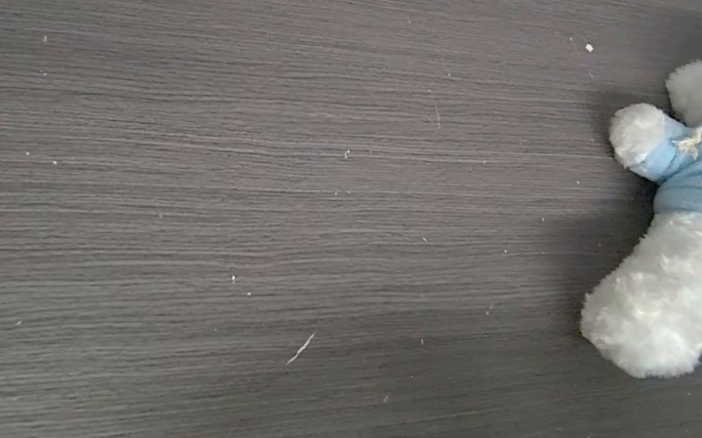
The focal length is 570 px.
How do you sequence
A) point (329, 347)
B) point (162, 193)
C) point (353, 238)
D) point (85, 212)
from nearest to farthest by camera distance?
1. point (85, 212)
2. point (162, 193)
3. point (329, 347)
4. point (353, 238)

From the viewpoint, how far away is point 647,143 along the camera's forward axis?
460 mm

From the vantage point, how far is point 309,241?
0.364m

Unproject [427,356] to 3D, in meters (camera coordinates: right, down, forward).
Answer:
(0.045, 0.081, 0.384)

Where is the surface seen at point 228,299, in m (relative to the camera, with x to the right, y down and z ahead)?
(-0.074, 0.044, 0.332)

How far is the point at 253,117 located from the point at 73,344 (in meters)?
0.170

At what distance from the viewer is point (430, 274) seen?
0.399 m

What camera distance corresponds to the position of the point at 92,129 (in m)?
0.316

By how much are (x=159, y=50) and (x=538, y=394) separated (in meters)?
0.333

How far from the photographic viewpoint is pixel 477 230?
16.71 inches

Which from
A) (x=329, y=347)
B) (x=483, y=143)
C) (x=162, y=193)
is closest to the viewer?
(x=162, y=193)

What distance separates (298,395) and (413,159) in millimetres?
174

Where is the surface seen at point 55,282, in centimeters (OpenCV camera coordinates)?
(-16.2, 3.3, 29.0)

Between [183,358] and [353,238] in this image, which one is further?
[353,238]

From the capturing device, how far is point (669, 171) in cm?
46.7

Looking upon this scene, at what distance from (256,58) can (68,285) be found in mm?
185

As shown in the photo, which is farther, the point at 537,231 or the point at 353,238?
the point at 537,231

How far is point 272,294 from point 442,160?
16.2cm

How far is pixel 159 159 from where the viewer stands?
330mm

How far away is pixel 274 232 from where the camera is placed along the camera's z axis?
35.4 centimetres

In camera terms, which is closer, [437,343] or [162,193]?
[162,193]

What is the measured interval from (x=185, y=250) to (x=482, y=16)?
31.0 cm

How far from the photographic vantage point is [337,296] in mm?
364
